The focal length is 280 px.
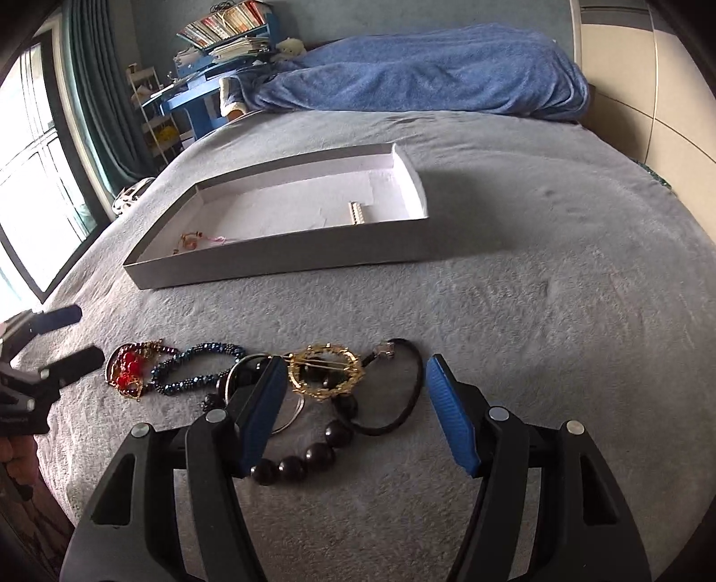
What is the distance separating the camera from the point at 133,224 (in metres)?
0.363

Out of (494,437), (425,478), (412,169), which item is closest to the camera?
(494,437)

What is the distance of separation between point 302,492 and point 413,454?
0.184 ft

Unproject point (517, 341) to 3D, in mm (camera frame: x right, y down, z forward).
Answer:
(99, 29, 144)

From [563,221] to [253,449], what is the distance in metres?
0.317

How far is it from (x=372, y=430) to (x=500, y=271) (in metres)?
0.146

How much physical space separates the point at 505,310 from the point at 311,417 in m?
0.136

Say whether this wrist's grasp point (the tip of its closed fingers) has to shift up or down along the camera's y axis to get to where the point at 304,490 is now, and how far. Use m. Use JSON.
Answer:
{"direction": "down", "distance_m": 0.056}

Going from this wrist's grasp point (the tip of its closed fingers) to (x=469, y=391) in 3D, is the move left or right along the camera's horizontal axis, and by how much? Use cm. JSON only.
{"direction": "right", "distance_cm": 3.8}

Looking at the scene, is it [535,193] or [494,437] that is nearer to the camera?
[494,437]

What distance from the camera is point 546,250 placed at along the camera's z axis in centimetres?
19.6

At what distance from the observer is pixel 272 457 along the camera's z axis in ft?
0.391

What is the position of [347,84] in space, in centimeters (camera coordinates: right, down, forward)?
(-2.4, -73.8, 76.6)

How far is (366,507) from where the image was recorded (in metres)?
0.095

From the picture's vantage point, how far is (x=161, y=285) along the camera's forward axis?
222 millimetres

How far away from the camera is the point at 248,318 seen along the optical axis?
187mm

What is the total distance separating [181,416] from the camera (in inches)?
5.36

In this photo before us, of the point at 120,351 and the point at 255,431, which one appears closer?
the point at 255,431

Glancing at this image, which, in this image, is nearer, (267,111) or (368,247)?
(368,247)

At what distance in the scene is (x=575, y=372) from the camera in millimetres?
120

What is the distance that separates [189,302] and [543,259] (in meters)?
0.302

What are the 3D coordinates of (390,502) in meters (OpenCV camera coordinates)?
(0.016, 0.092, 0.096)

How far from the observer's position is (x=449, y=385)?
9.1 centimetres

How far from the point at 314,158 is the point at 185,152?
1.824 feet

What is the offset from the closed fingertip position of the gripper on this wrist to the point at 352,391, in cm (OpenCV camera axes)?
(-0.2, 1.5, 1.2)

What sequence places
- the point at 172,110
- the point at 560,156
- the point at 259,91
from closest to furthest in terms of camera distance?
the point at 560,156, the point at 259,91, the point at 172,110

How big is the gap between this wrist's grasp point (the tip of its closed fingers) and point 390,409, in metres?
0.028
